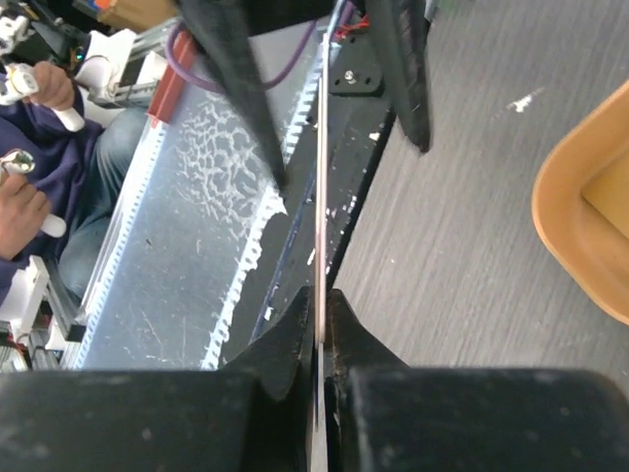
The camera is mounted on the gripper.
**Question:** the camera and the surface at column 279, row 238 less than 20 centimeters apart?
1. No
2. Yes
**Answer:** 1

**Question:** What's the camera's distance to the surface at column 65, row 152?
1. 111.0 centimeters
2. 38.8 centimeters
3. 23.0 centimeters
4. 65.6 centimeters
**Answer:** 1

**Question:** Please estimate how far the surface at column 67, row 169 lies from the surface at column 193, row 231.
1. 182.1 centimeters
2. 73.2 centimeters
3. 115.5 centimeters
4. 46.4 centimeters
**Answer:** 2

